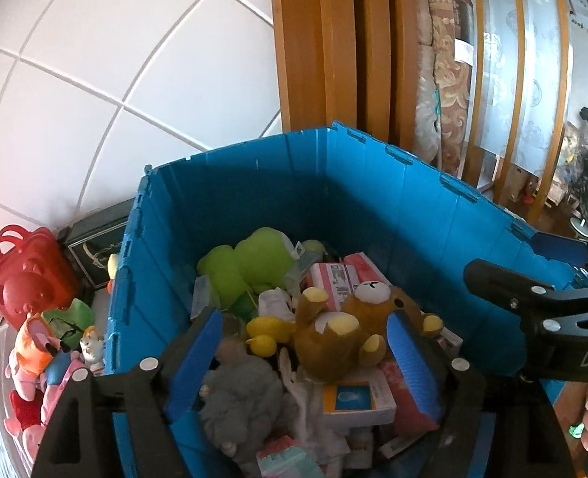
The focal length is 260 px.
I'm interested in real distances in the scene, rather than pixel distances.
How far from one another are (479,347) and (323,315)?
225mm

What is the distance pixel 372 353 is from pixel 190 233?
426mm

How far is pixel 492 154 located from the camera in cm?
96.7

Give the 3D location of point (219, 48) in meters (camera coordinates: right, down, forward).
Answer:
(-0.202, -0.508, 0.543)

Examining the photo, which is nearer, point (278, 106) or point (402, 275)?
point (402, 275)

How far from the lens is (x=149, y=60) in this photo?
0.475 meters

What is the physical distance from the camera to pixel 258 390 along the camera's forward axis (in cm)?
22.0

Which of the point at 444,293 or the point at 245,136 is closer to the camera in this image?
the point at 444,293

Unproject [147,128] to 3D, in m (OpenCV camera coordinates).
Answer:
(-0.392, -0.295, 0.573)

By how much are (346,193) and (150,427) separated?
0.516 m

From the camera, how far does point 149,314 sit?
20.6cm

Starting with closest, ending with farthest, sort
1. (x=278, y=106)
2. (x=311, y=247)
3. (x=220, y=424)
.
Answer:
1. (x=220, y=424)
2. (x=311, y=247)
3. (x=278, y=106)

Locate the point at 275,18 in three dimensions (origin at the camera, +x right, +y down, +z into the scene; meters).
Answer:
(-0.053, -0.568, 0.496)

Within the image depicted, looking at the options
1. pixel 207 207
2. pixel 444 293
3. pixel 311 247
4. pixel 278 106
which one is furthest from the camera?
pixel 278 106

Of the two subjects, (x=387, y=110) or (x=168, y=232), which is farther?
(x=387, y=110)

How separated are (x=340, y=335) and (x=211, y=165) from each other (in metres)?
0.388

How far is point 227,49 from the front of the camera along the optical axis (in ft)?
1.815

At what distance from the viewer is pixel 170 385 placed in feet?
0.212

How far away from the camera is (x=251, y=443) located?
183 millimetres

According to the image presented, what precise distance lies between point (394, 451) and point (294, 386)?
0.574ft

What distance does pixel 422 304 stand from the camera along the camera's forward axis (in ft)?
1.225

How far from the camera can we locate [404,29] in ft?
1.865

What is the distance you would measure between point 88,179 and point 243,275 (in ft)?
1.765
